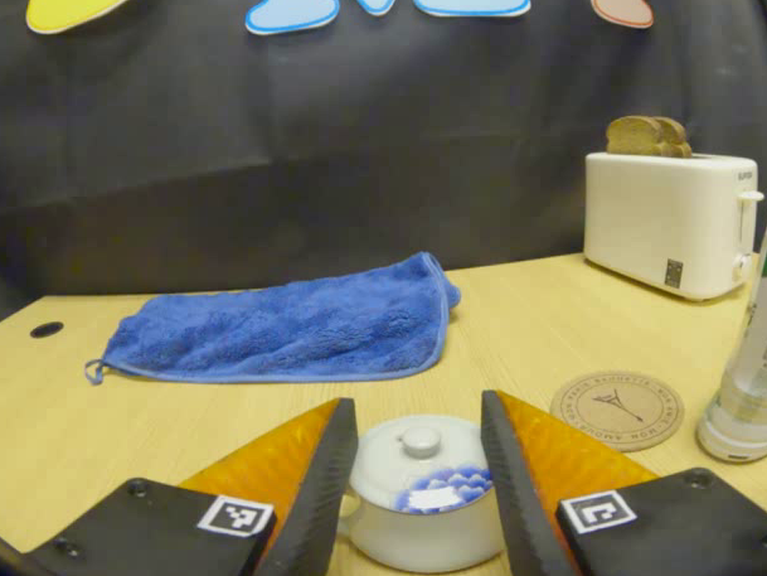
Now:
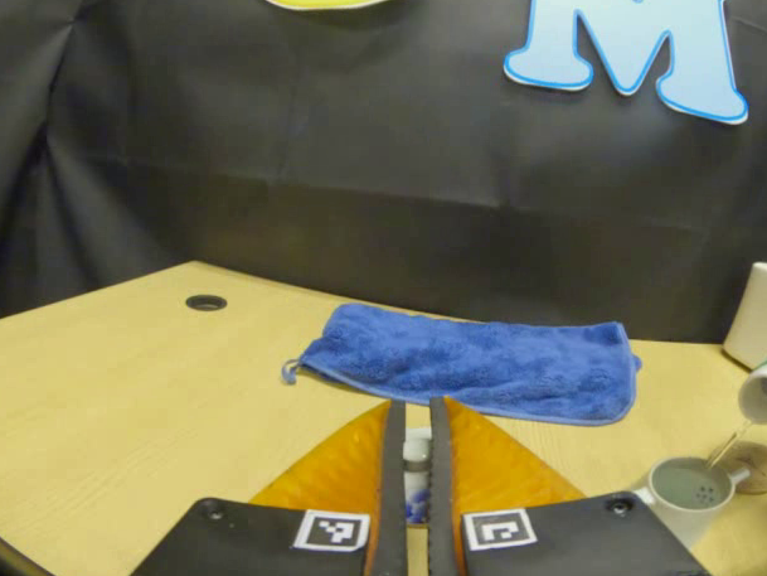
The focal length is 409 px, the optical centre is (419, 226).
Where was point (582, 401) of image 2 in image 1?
[382, 350]
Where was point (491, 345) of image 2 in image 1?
[282, 307]
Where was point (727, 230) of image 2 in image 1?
[544, 126]
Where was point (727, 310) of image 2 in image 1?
[578, 213]
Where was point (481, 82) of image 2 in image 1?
[232, 46]
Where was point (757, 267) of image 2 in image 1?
[590, 158]
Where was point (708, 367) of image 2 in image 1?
[565, 281]
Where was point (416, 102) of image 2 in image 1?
[171, 84]
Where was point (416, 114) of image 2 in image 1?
[173, 95]
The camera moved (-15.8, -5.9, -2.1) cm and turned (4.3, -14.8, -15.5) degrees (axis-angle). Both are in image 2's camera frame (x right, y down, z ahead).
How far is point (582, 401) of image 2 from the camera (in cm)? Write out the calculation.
In image 1: (382, 350)
Lens distortion: too large to triangulate
Estimated depth ≈ 38.7 cm
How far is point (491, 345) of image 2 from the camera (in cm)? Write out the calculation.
In image 1: (282, 307)
Lens distortion: too large to triangulate
Estimated depth ≈ 49.2 cm
